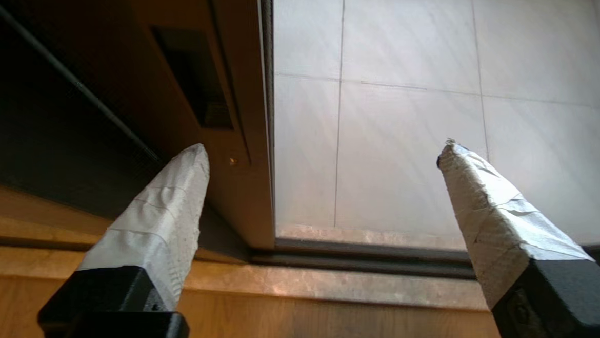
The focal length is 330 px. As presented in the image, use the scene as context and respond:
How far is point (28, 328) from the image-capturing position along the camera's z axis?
1.019 metres

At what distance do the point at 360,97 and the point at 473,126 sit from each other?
477 mm

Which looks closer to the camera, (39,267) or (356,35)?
(39,267)

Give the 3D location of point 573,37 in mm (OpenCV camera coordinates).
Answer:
(1265, -609, 1549)

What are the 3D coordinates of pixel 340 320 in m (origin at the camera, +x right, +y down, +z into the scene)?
(0.132, 0.498, 1.088)

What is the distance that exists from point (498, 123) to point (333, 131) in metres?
0.696

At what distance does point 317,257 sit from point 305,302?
0.152 metres

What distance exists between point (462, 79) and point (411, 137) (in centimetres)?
37.5

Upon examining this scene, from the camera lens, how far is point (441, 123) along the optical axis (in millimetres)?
1358

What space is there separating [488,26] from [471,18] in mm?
88

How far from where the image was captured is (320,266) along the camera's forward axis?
1128mm

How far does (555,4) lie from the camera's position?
159.7 centimetres

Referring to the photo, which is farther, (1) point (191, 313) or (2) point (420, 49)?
(2) point (420, 49)

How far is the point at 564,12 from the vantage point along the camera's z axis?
5.214 ft

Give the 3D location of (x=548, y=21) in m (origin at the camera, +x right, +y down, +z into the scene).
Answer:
(1.159, -0.687, 1.563)

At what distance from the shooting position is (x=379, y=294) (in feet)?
3.635

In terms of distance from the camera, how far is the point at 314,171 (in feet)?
4.113

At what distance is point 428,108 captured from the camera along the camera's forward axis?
1373 mm

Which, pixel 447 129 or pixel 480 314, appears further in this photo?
pixel 447 129

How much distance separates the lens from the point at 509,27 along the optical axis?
1.534 meters

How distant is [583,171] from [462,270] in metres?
0.703
